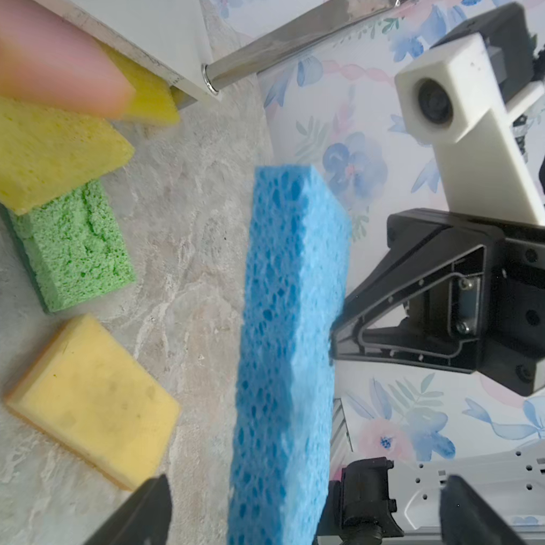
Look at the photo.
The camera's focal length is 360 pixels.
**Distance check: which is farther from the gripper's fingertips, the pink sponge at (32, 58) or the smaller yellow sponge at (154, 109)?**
the smaller yellow sponge

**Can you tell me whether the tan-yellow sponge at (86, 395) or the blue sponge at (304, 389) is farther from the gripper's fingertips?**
the tan-yellow sponge

